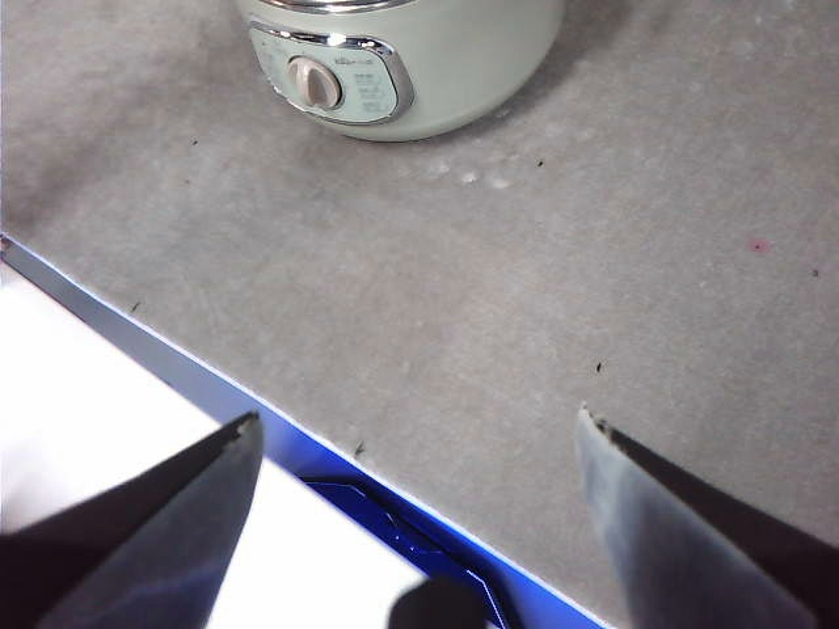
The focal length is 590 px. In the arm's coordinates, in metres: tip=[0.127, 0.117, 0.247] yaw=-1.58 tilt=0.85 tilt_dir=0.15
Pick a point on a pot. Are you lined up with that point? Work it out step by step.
Pot: at (420, 67)
Going straight down, the gripper lands at: (493, 538)
Error right in the image: about -0.032 m
Error up in the image: about 0.282 m
Image right, in the arm's axes = (cos(yaw), sin(yaw)) = (cos(-1.58), sin(-1.58)) = (-0.009, -1.000)
Image up, in the arm's axes = (-sin(yaw), cos(yaw)) = (1.000, -0.009)
Move = error right * image right + error up * image up = -0.032 * (-0.009, -1.000) + 0.282 * (1.000, -0.009) = (0.282, 0.029) m
New position = tip + move = (0.127, 0.117) + (0.282, 0.029) = (0.409, 0.146) m
Length of the move = sqrt(0.282^2 + 0.029^2) = 0.283 m
Lined up (within 0.02 m)? 0.283 >= 0.02, so no
